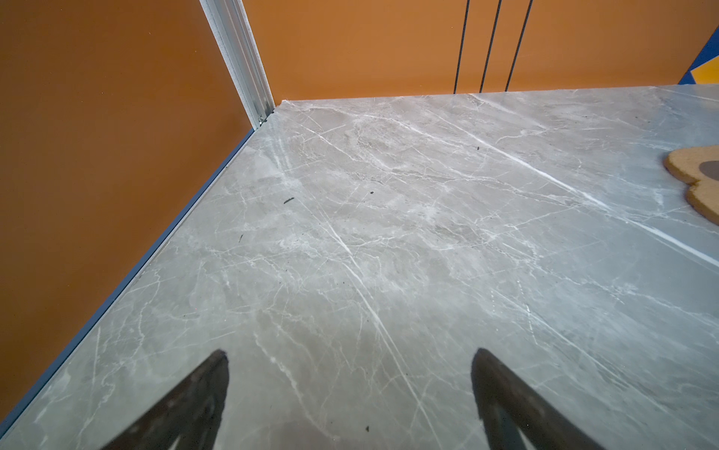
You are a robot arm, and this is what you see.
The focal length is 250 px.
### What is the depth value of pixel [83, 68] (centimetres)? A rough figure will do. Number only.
22

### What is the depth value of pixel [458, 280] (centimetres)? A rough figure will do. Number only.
18

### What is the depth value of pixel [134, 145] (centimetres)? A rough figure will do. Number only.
26

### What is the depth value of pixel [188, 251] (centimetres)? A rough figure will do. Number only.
24

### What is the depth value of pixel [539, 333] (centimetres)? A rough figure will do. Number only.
16

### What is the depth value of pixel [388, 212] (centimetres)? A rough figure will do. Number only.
24

